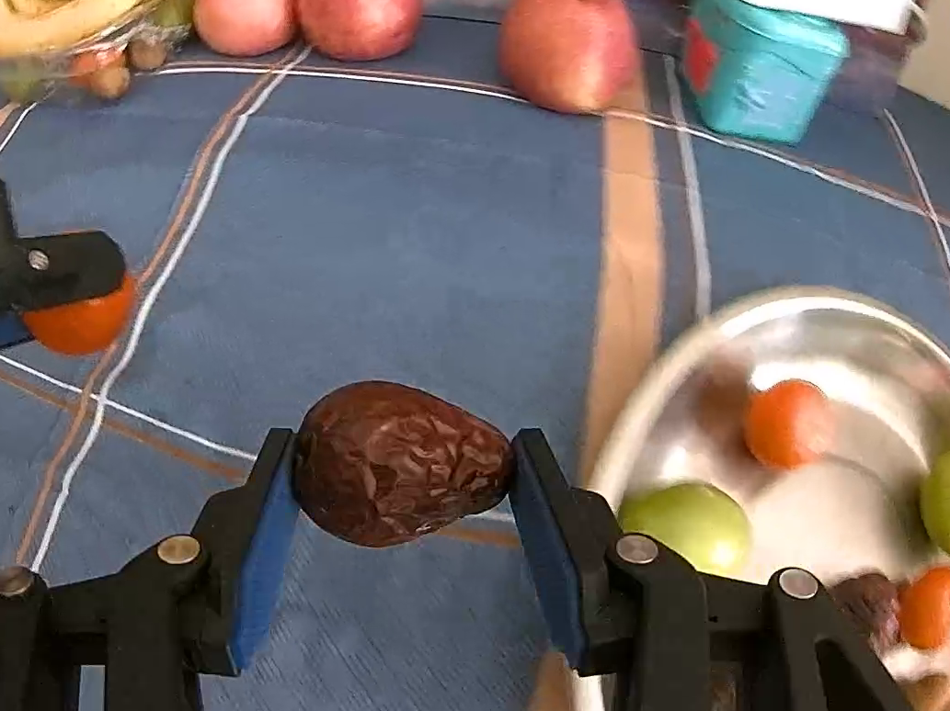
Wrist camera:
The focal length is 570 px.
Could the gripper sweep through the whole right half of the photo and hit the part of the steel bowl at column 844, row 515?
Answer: Yes.
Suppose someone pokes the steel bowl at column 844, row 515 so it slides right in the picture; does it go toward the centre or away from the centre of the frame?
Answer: Away from the centre.
